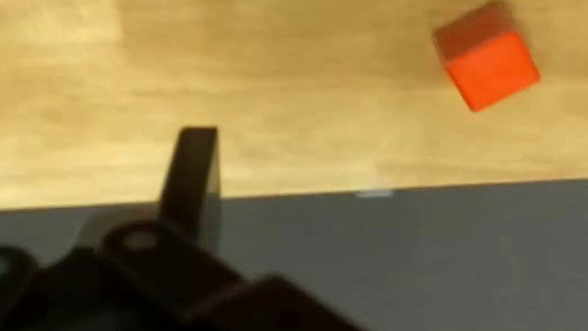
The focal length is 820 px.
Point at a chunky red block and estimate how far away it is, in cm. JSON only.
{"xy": [489, 60], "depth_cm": 38.9}
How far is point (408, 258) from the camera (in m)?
1.005
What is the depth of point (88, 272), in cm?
11.3
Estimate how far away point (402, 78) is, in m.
0.425
